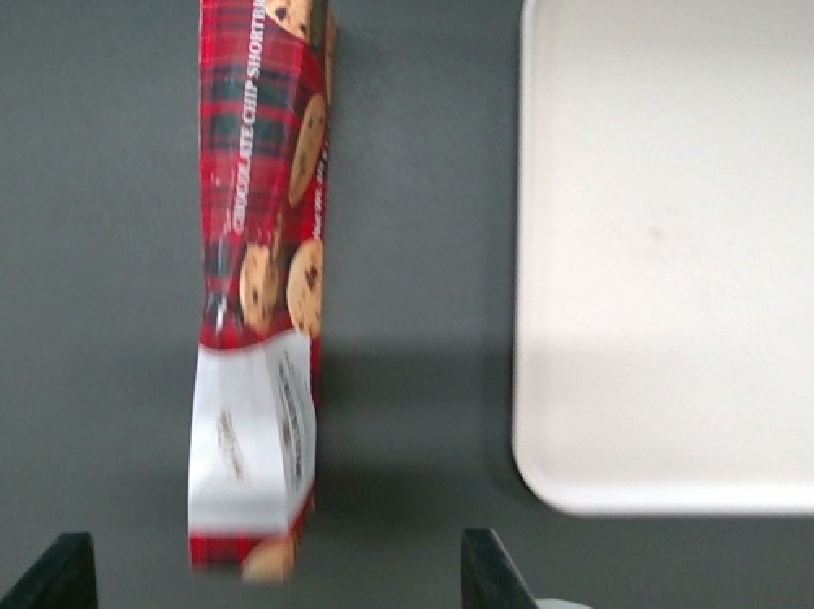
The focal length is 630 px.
Question: Looking down the gripper's axis, how far ahead of the tips is the tray at x=681, y=244, in mm?
Answer: 155 millimeters

Question: If the gripper were to line up with the tray at x=681, y=244, would it shift left or right?
Answer: Right

Question: sideways offset the tartan box at x=264, y=257 vs gripper
[mm]
Answer: Left 8 millimeters

Question: Which way, up or down in its own camera frame, should the end effector shift to point directly at the tray at x=681, y=244?
Answer: Up

Question: Moving forward 60 millimeters along where it's aimed, does the hand stay short of the tartan box at x=264, y=257?
Answer: Yep

